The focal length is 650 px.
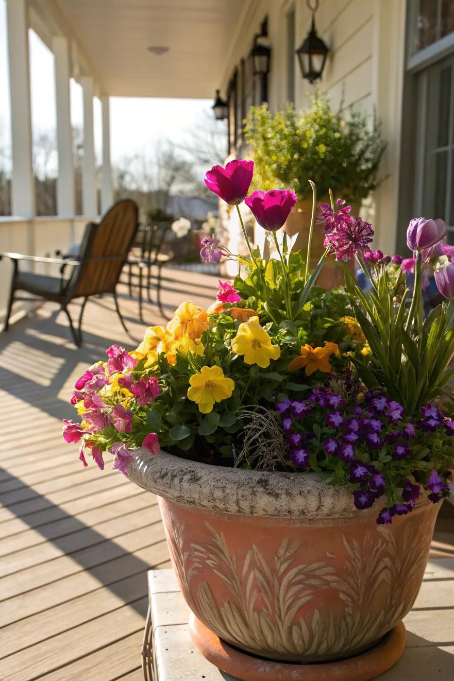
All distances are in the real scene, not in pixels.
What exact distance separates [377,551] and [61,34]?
843 centimetres

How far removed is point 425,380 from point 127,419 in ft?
1.59

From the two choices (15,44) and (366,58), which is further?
(15,44)

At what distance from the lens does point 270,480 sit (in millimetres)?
919

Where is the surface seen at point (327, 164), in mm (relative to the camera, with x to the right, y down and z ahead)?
(452, -793, 2898)

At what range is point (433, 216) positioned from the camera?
2.92m

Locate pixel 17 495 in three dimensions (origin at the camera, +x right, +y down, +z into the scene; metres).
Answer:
(-0.72, 0.53, 2.25)

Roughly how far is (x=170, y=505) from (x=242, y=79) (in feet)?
27.3

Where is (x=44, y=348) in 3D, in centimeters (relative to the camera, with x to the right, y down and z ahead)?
(-130, 6, 464)

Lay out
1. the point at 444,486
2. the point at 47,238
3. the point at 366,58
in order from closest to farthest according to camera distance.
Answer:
1. the point at 444,486
2. the point at 366,58
3. the point at 47,238

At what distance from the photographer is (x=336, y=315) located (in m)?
1.20

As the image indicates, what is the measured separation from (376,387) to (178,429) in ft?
1.11

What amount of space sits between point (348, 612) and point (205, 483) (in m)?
0.31

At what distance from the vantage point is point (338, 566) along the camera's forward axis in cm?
97

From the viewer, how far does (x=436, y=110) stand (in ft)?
9.27

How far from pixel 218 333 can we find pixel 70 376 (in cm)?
289

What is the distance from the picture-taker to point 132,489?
2336 millimetres

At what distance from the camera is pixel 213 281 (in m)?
8.94

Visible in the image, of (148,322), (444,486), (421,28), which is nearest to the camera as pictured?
(444,486)

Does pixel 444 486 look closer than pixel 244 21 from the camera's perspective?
Yes

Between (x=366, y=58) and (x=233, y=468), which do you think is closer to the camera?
(x=233, y=468)

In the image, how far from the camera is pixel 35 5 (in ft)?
22.4

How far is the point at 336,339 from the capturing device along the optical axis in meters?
1.17
